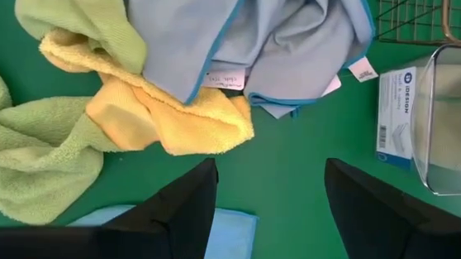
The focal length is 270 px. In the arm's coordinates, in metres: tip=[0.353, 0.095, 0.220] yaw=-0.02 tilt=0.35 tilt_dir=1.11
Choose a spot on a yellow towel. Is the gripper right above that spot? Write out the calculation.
Yellow towel: pixel (170, 114)
Going straight down, the gripper lands at: (231, 136)
Error right in the picture ≈ -0.067 m
Error up in the picture ≈ 0.025 m
Picture right, in the arm's axes = (cos(yaw), sin(yaw)) = (cos(-0.02), sin(-0.02)) = (1.000, -0.020)
Picture up, in the arm's axes = (-sin(yaw), cos(yaw)) = (0.020, 1.000)
Move = error right × picture right + error up × picture up = -0.067 × (1.000, -0.020) + 0.025 × (0.020, 1.000) = (-0.067, 0.026) m
Target = tip + move = (0.353, 0.095) + (-0.067, 0.026) = (0.286, 0.121) m
Length of the move = √((-0.067)² + 0.026²) = 0.072 m
Lined up (within 0.02 m)? 0.072 ≥ 0.02, so no
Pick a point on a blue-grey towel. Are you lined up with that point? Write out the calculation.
Blue-grey towel: pixel (257, 35)
Going straight down, the gripper lands at: (231, 136)
Error right in the picture ≈ 0.024 m
Error up in the picture ≈ 0.107 m
Picture right, in the arm's axes = (cos(yaw), sin(yaw)) = (cos(-0.02), sin(-0.02)) = (1.000, -0.020)
Picture up, in the arm's axes = (-sin(yaw), cos(yaw)) = (0.020, 1.000)
Move = error right × picture right + error up × picture up = 0.024 × (1.000, -0.020) + 0.107 × (0.020, 1.000) = (0.026, 0.107) m
Target = tip + move = (0.353, 0.095) + (0.026, 0.107) = (0.379, 0.202) m
Length of the move = √(0.026² + 0.107²) = 0.110 m
Lined up (within 0.02 m)? 0.110 ≥ 0.02, so no
